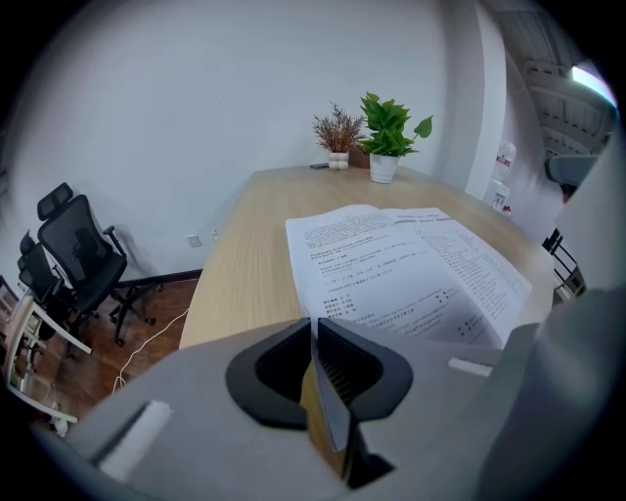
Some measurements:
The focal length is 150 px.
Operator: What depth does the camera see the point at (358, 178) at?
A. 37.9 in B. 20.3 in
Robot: B.
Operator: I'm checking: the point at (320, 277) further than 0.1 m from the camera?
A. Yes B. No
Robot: A.
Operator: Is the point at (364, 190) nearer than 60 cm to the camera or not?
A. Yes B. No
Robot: A.
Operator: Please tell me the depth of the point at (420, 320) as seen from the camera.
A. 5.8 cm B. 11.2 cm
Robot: B.
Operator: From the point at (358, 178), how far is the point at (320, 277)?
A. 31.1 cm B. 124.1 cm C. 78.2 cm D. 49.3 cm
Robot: D.
